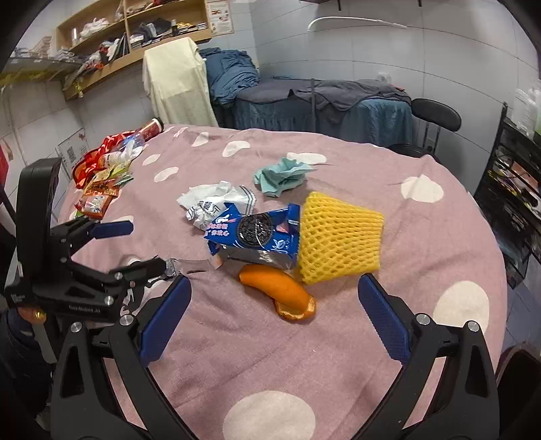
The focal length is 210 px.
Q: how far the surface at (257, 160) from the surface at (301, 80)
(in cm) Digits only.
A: 166.0
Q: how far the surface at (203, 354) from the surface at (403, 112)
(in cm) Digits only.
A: 116.1
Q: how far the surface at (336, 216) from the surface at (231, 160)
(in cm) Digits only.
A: 28.0
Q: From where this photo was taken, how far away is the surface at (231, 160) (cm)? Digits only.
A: 40.9
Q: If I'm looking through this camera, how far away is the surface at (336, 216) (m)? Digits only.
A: 0.204
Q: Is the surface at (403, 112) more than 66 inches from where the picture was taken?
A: no
